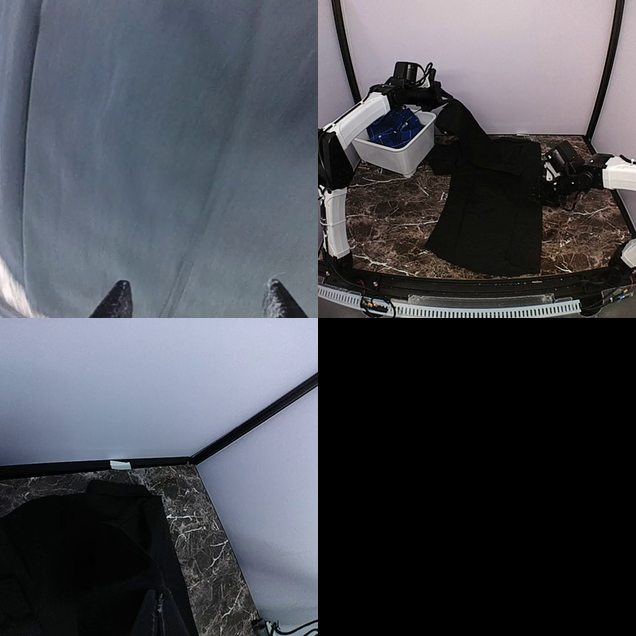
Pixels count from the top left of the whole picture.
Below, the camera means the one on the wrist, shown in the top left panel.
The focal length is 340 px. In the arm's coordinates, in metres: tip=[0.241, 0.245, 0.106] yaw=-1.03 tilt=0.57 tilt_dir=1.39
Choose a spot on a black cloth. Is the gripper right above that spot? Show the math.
Black cloth: pixel (207, 85)
Going straight down, the gripper lands at: (272, 207)
Error right in the picture: about -0.039 m
Error up in the picture: about 0.067 m
Picture right, in the arm's axes = (cos(yaw), sin(yaw)) = (cos(-1.03), sin(-1.03)) = (0.515, -0.857)
Picture up, in the arm's axes = (-sin(yaw), cos(yaw)) = (0.857, 0.515)
Move = error right * picture right + error up * picture up = -0.039 * (0.515, -0.857) + 0.067 * (0.857, 0.515) = (0.037, 0.068) m
Goal = tip + move = (0.241, 0.245) + (0.037, 0.068) = (0.278, 0.313) m
Distance to move = sqrt(0.037^2 + 0.068^2) = 0.077 m
Lined up (within 0.02 m)? 0.077 >= 0.02, so no
